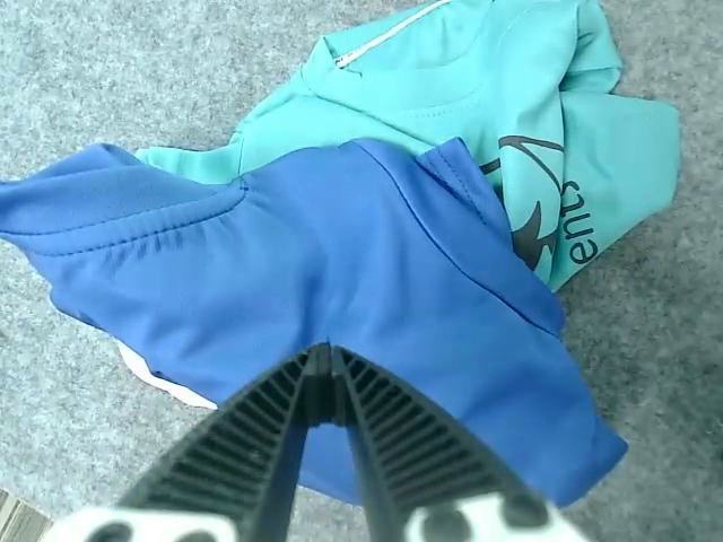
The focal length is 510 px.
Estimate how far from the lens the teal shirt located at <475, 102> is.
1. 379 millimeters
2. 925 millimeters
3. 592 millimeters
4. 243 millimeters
4
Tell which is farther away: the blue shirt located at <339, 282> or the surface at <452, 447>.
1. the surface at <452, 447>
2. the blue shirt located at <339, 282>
2
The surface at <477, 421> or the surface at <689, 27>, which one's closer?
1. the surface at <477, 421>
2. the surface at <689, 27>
1
